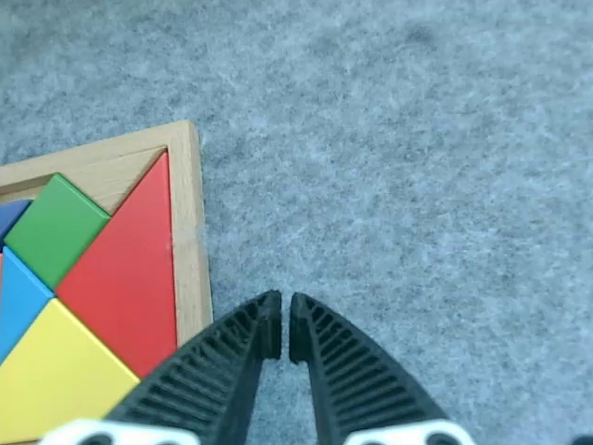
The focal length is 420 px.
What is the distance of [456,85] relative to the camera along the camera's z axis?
0.16 meters

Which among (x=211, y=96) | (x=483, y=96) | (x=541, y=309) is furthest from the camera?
(x=211, y=96)

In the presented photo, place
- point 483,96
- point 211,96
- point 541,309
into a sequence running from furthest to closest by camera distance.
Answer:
point 211,96, point 483,96, point 541,309

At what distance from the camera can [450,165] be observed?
15.2 cm

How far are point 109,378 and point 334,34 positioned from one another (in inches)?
6.27

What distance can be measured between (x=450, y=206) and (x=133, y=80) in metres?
0.15

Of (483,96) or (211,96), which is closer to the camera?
(483,96)

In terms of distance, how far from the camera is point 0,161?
0.20 meters

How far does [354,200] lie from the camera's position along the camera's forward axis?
15.7cm

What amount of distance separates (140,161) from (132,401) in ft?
0.36

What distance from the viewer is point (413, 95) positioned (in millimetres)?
162

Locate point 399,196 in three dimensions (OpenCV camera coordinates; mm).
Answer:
(38, -10, 153)

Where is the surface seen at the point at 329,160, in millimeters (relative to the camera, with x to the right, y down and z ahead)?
(13, -24, 163)

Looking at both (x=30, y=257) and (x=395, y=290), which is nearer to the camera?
(x=395, y=290)

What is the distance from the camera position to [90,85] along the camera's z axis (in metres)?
0.20

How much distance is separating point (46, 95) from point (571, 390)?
0.802 feet

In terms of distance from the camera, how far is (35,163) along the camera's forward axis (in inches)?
7.24

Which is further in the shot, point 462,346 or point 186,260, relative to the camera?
point 186,260

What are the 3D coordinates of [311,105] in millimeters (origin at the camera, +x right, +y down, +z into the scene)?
(6, -47, 171)

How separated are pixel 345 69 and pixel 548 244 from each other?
0.327 feet

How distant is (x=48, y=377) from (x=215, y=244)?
77 millimetres

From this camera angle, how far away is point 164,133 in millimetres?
174

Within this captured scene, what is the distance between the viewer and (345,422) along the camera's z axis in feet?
0.27
